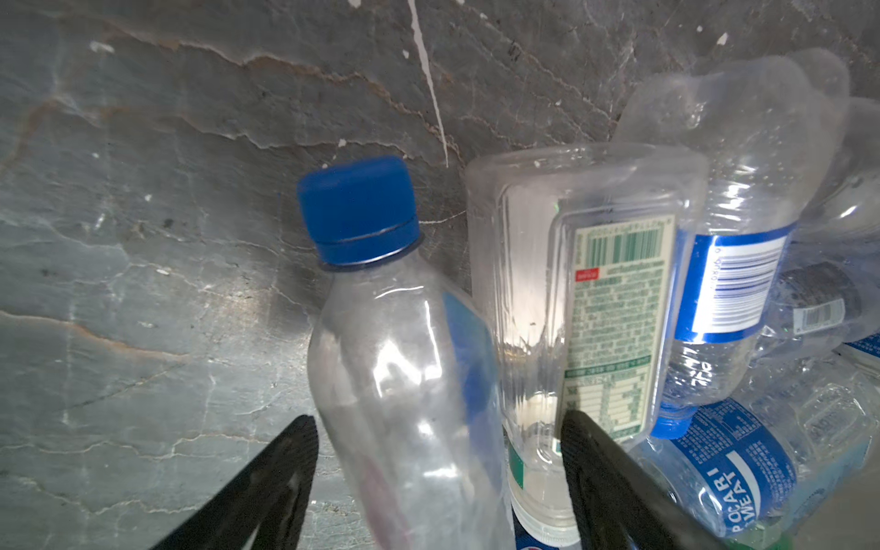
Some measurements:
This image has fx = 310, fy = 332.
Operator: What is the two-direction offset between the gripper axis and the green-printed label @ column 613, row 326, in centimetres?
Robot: 5.0 to the right, 3.3 up
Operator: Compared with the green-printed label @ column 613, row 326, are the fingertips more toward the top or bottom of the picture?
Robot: bottom
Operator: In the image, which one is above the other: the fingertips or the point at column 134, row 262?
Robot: the point at column 134, row 262
